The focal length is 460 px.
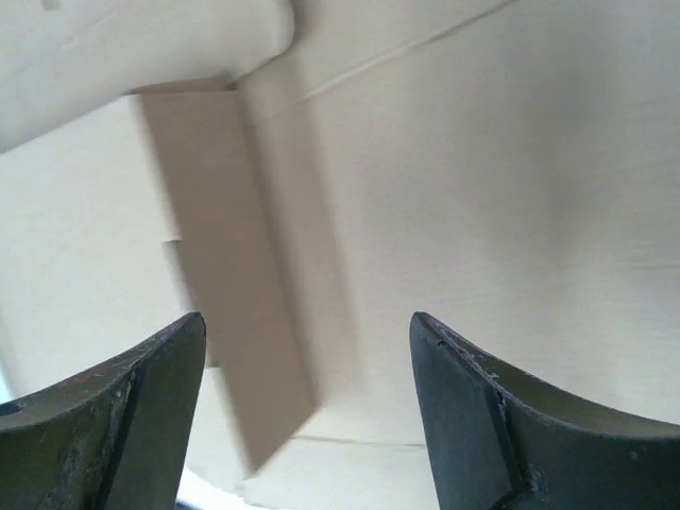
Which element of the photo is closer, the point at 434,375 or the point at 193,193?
the point at 434,375

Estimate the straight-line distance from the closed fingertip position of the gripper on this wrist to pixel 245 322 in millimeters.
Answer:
82

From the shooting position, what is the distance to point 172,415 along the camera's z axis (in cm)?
11.2

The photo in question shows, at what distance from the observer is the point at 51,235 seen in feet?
0.792

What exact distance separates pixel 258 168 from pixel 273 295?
0.066 metres

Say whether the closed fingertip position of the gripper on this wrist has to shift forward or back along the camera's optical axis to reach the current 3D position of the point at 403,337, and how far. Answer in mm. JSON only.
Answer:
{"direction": "forward", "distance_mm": 74}

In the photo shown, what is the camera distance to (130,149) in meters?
0.187

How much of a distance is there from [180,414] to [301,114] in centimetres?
14.7

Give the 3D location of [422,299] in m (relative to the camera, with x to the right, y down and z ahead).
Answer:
(0.037, 0.020, 0.211)

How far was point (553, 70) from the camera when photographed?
0.159 m

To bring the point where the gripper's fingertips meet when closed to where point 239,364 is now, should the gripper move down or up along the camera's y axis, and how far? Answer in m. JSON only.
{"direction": "down", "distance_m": 0.031}

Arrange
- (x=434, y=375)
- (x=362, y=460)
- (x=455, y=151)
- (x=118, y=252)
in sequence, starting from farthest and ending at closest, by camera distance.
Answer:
(x=362, y=460), (x=118, y=252), (x=455, y=151), (x=434, y=375)

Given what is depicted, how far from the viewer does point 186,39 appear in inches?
9.31

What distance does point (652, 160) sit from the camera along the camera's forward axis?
0.501ft

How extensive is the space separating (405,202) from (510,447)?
5.40 inches

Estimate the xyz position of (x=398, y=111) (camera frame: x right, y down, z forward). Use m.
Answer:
(0.024, -0.059, 0.191)

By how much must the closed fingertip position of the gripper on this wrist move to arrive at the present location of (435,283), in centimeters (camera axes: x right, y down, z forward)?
(5.3, -0.9, 5.7)

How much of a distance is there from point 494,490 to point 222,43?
0.730ft

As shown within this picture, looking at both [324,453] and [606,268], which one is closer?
[606,268]

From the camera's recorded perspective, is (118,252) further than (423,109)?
Yes

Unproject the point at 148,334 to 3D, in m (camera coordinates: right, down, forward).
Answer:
(-0.095, 0.039, 0.222)

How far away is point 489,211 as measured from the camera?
0.606 feet

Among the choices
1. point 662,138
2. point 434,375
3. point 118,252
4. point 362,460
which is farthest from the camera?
point 362,460

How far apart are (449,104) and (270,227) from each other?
4.27 inches

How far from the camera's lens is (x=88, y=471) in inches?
2.76

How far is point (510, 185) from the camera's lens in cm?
17.8

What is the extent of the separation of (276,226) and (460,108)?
110 millimetres
